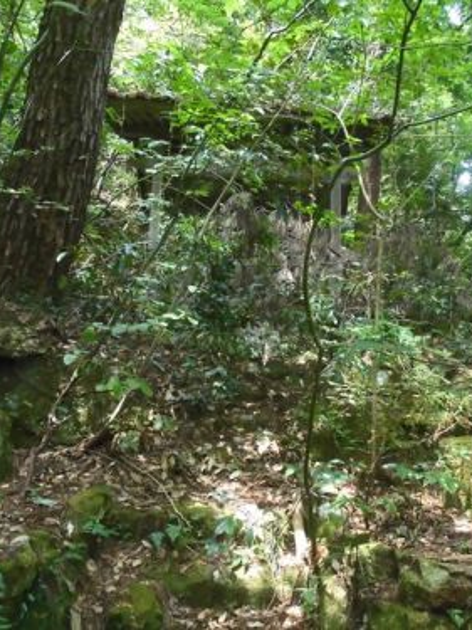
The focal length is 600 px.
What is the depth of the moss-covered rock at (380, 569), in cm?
363.9
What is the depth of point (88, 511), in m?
3.67
